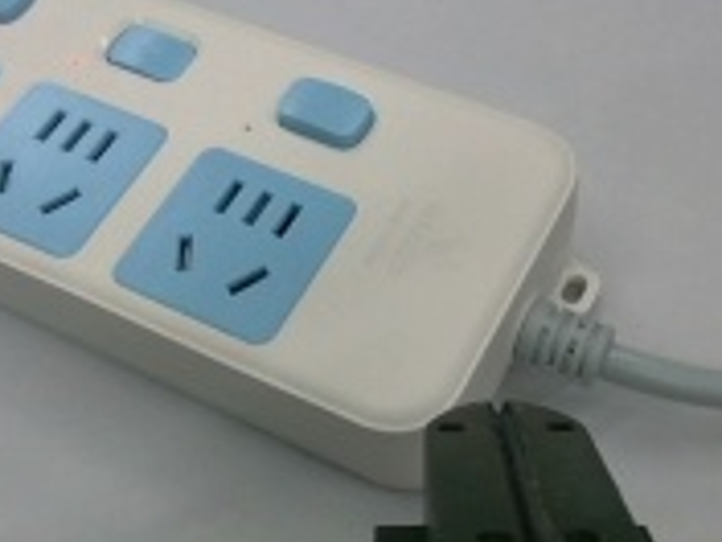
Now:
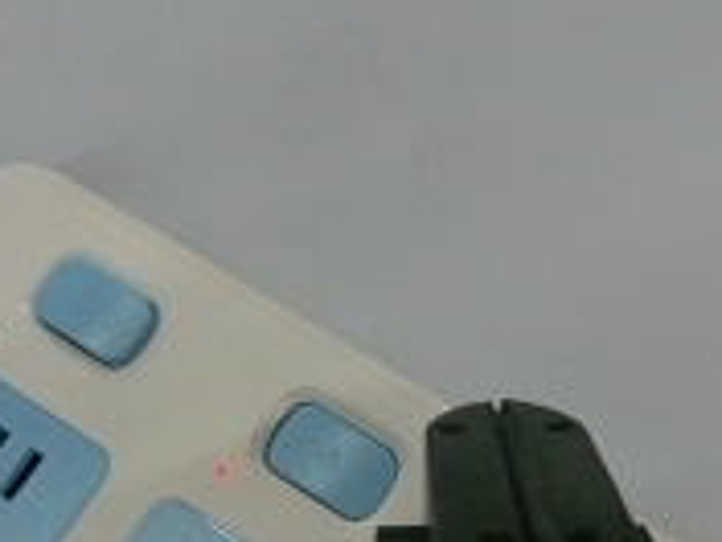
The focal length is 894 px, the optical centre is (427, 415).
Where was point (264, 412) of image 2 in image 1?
[106, 32]
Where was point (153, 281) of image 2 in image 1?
out of view
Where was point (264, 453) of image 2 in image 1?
[106, 52]
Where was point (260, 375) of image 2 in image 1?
[103, 14]
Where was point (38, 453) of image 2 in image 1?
out of view
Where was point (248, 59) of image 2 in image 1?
out of view
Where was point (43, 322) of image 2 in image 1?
out of view
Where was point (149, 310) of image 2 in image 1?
out of view
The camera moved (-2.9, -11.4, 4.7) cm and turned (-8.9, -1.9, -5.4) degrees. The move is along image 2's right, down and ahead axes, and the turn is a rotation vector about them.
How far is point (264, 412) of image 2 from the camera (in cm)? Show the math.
Same point in image 1: (106, 32)
Lens distortion: small
With the camera's turn undone = (106, 32) rotated by (8.9, 1.9, 5.4) degrees = (160, -170)
Shift in y = -170 - 412 = -582 px
Pixels from centre = -170 - 415 = -585 px
Depth = (focal length * move down - pixels from centre * move ahead) / shift = (894 * (-11.4) - (-585) * 4.7) / (-582) = (-10191.6 - (-2749.5)) / (-582) = -7442.1 / (-582) = 12.8 cm
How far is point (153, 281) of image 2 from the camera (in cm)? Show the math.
Same point in image 1: out of view, so can't triangulate
Depth by eye ~ 13.3 cm
